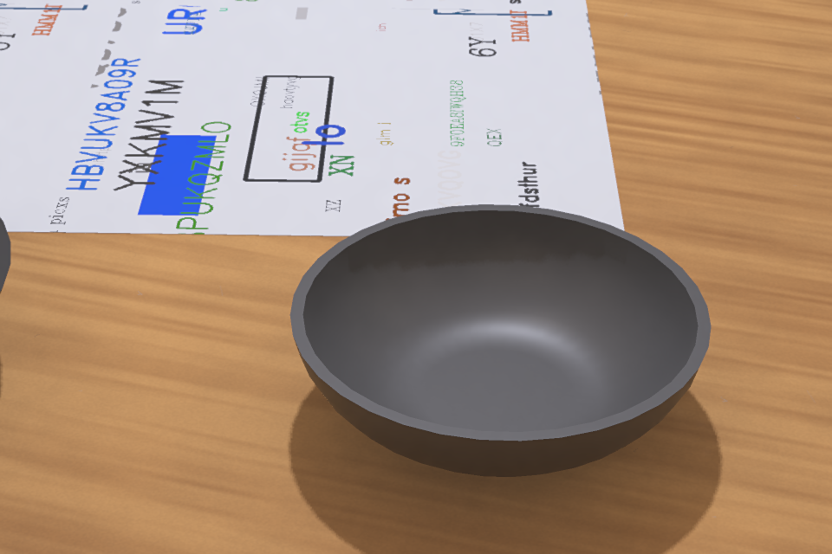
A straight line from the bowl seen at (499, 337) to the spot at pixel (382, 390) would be 1.5 in long.
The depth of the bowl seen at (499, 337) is 17.1 in.
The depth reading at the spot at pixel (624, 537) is 14.9 in.
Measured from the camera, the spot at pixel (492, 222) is 17.4 in away.
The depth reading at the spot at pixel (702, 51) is 23.0 in.
